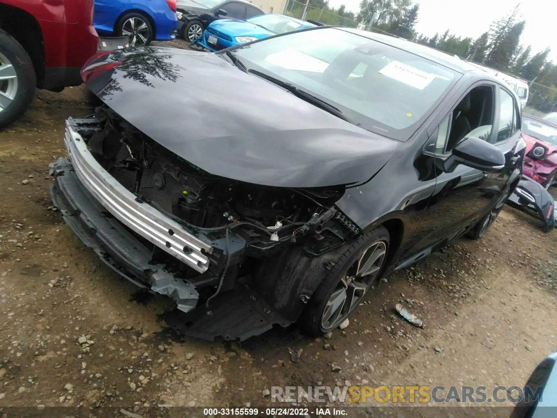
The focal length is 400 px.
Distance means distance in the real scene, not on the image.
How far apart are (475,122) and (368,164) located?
4.82 feet

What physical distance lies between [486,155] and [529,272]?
3.20 metres

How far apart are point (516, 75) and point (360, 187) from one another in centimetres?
5367

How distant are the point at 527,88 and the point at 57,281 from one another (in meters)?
14.7

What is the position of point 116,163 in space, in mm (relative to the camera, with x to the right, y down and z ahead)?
(-1037, -291, 2547)

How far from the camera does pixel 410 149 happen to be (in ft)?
8.16

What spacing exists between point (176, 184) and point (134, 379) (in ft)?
3.41

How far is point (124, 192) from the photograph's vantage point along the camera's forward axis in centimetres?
213

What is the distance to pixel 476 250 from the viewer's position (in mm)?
4996

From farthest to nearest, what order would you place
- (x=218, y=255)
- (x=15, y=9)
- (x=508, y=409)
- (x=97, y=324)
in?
(x=15, y=9)
(x=508, y=409)
(x=97, y=324)
(x=218, y=255)

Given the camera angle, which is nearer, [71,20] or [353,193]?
[353,193]

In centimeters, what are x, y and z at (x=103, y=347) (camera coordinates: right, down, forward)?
(-94, 74, 214)

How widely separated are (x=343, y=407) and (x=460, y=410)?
90 cm

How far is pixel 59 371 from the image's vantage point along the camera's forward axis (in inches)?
77.1

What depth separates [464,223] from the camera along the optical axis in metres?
3.79

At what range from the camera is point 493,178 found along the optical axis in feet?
11.9

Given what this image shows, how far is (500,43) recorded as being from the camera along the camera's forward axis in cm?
5912

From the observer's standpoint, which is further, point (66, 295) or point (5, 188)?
point (5, 188)

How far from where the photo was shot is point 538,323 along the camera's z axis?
3869 mm

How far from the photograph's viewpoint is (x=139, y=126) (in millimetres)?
2059

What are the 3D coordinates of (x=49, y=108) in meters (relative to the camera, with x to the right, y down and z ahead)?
(-2.63, -1.15, 4.56)

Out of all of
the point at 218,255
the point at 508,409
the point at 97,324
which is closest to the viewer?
the point at 218,255

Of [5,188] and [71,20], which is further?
[71,20]
